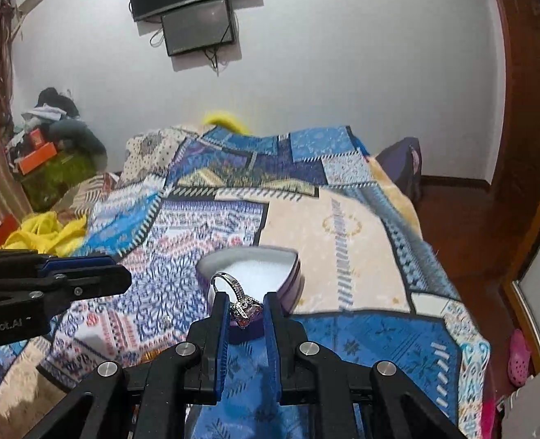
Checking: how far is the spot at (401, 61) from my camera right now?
115 cm.

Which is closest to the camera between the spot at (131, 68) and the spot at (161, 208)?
The spot at (161, 208).

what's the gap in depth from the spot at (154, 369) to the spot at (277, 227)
28 cm.

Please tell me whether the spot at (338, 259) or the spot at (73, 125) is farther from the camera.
The spot at (73, 125).

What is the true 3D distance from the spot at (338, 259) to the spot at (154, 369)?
24 cm.

